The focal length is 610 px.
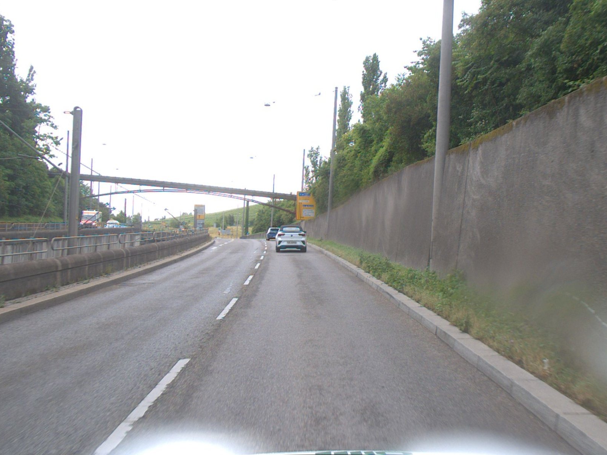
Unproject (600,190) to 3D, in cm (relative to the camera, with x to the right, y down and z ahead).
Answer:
(364, -44, 733)

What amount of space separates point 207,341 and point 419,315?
146 inches

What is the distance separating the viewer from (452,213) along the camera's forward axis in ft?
47.4

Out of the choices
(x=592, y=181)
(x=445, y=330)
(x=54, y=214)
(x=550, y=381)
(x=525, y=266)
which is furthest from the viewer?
(x=54, y=214)

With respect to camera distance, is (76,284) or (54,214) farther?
(54,214)

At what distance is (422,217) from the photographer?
1770 cm

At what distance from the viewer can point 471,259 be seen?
12455 millimetres

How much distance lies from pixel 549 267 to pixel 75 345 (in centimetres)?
655

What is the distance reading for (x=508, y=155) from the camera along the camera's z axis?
35.6ft

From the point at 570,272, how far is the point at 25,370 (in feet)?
21.9

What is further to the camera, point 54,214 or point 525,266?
point 54,214

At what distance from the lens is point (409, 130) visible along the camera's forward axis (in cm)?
2720

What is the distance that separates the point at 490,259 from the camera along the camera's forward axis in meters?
11.3

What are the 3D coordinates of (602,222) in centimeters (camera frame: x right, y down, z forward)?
(360, -6, 722)

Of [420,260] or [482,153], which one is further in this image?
[420,260]

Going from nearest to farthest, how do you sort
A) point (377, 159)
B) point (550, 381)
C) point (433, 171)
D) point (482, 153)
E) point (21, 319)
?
point (550, 381) < point (21, 319) < point (482, 153) < point (433, 171) < point (377, 159)

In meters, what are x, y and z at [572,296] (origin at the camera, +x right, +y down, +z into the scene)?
(3.47, 0.85, 7.76)

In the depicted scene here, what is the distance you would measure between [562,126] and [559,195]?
993mm

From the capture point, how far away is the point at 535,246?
361 inches

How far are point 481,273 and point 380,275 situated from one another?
492cm

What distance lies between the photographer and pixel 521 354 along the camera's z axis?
6390 millimetres

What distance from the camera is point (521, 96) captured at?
46.5 feet

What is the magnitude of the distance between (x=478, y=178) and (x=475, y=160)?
18.4 inches
